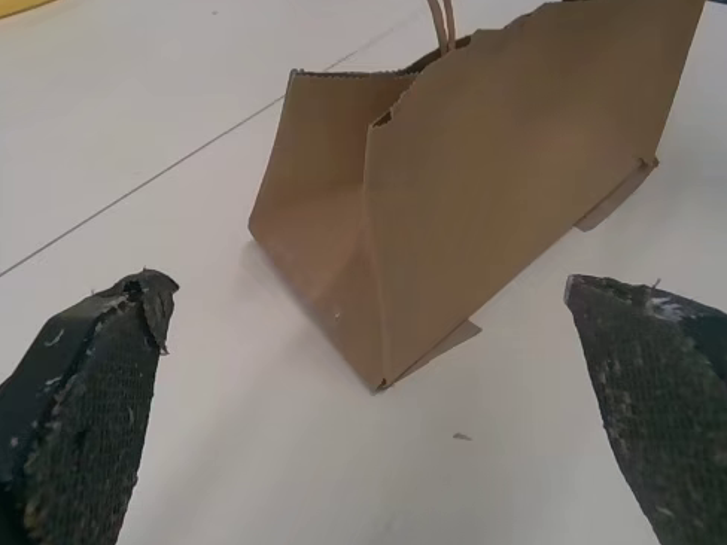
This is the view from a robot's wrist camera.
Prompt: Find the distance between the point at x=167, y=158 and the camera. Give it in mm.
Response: Somewhere near 346 millimetres.

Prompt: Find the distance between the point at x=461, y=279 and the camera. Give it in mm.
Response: Somewhere near 251 millimetres.

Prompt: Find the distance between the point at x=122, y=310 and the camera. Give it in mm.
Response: Somewhere near 81 millimetres.

